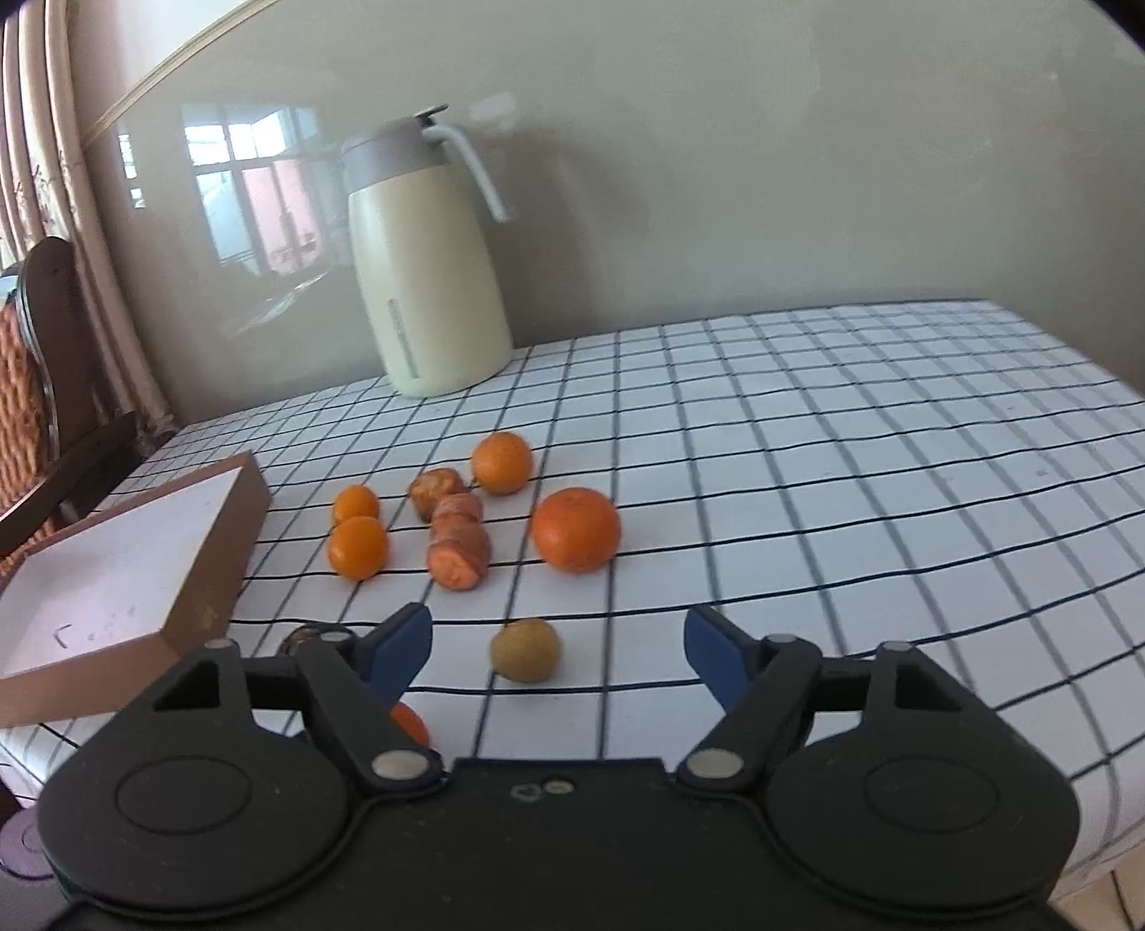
- To centre the grey lid in the shot, which way should the camera pan, right or left?
- Left
- With a depth crop keeping only points closer than some threshold, which of the grey lid or the small yellow fruit at pixel column 527, row 648 could be kept while the other is removed?
- The small yellow fruit
- If a slot were just wide enough for the grey lid to pass through, could the cream thermos jug pass through it too?
- No
- Raising the minimum range of a depth filter until one of the cream thermos jug or the orange at pixel column 574, row 528 is dropped, which goes first?
- The orange
- To move the view from the orange at pixel column 574, row 528 over to the grey lid, should the camera pan left or right?
- Left
- To stretch a string straight from the camera to one object, which needs the shorter string, the grey lid or the orange at pixel column 574, row 528?
- The orange
